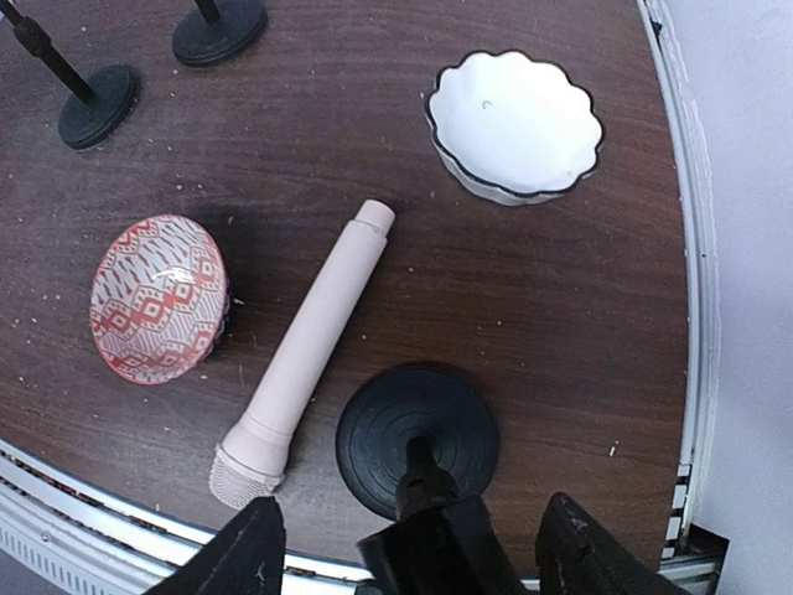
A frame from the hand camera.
[request] Distance and direction, both horizontal and vertical, from the gripper's aim to the white dish at (516, 129)?
[A] left by 3.6 inches / up by 3.3 inches
[B] left by 3.6 inches / down by 3.3 inches
[C] right by 3.6 inches / down by 3.3 inches
[D] right by 3.6 inches / up by 3.3 inches
[reply] [D] right by 3.6 inches / up by 3.3 inches
[request] Would you say the cream microphone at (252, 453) is left or right of the gripper?
[A] right
[B] left
[reply] [B] left
[request] Depth reading at the white dish at (516, 129)?
[A] 8.2 inches
[B] 12.9 inches
[C] 20.4 inches
[reply] [B] 12.9 inches
[request] How far does the hand need to go straight ahead to be even with the cream microphone?
[A] 2.4 inches
[B] 4.7 inches
[C] 8.9 inches
[D] 1.3 inches
[reply] [B] 4.7 inches
